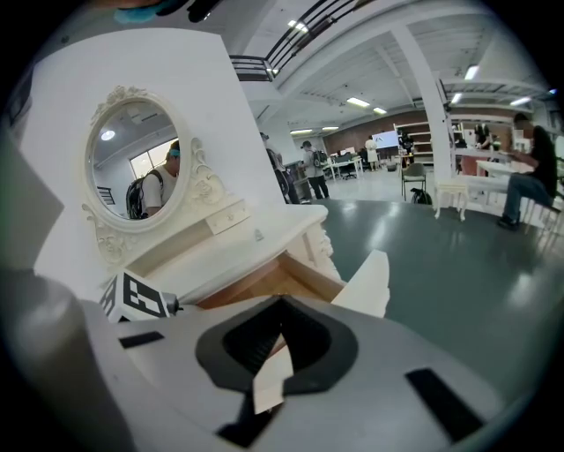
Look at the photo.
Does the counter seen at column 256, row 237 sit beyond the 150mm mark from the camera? Yep.
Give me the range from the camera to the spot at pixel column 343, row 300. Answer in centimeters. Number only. 15.3
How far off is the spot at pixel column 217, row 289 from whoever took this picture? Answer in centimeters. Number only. 23.1
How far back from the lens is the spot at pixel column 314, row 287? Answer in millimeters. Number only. 287
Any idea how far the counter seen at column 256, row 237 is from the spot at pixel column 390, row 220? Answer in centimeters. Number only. 188.1
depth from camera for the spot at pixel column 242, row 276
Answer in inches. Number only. 10.0
